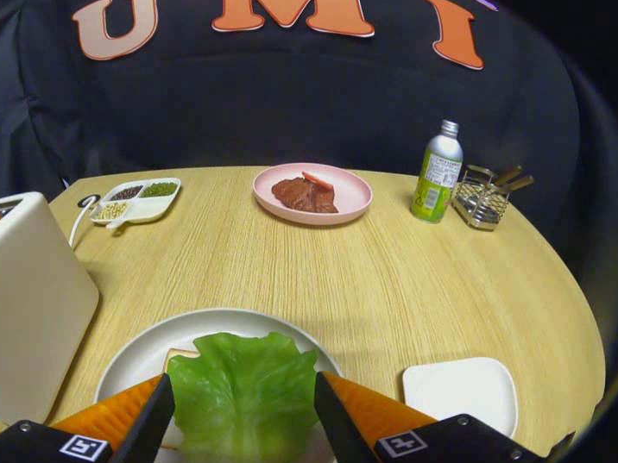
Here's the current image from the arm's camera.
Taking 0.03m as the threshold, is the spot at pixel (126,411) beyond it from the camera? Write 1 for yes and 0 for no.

1

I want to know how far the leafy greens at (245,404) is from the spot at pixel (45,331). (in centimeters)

roughly 18.4cm

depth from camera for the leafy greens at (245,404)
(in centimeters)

Somewhere near 14.6cm.

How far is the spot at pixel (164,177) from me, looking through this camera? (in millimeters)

Close to 566mm.

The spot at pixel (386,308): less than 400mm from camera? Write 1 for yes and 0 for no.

1

